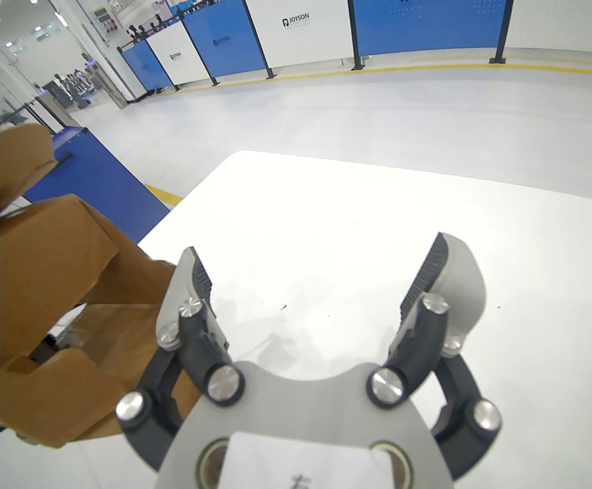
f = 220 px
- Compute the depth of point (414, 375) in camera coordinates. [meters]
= 0.06
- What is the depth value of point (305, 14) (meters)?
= 2.61
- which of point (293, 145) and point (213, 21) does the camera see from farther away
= point (213, 21)
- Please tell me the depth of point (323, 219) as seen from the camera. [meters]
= 0.47
